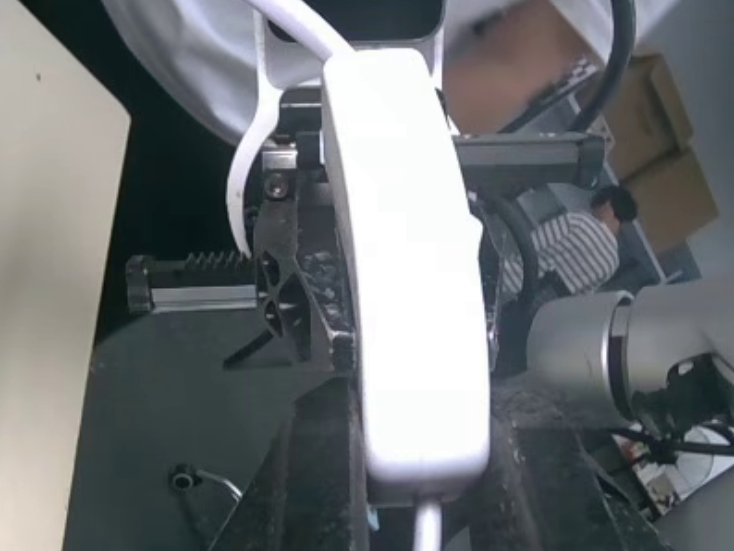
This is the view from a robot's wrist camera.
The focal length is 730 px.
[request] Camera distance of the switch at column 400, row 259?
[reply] About 8.3 cm.
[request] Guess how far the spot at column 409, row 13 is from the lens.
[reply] Roughly 15.9 cm from the viewpoint.
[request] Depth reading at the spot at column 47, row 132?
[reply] Its depth is about 43.4 cm.
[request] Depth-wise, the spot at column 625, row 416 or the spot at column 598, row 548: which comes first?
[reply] The spot at column 598, row 548 is the nearer one.
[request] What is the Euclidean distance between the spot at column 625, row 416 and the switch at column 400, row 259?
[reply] Roughly 27.8 cm in a straight line.
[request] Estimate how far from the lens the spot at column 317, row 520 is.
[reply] It's about 6.4 cm away.
